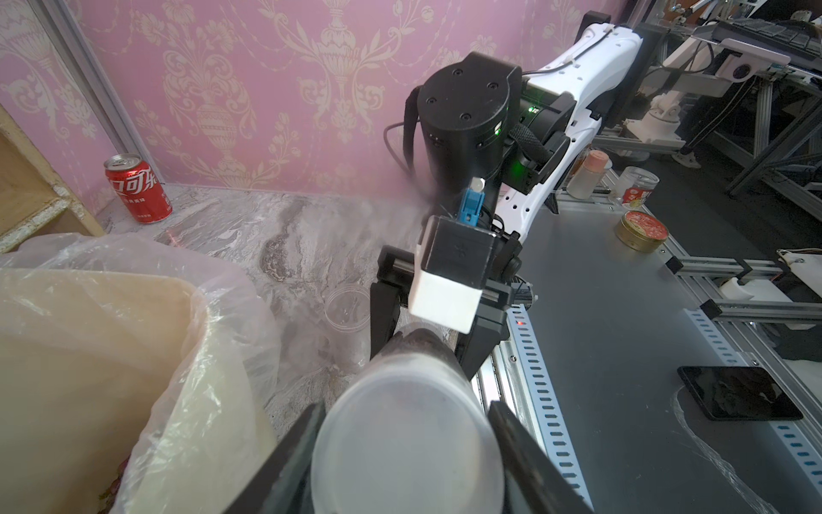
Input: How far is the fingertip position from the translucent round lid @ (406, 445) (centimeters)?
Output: 1.2 centimeters
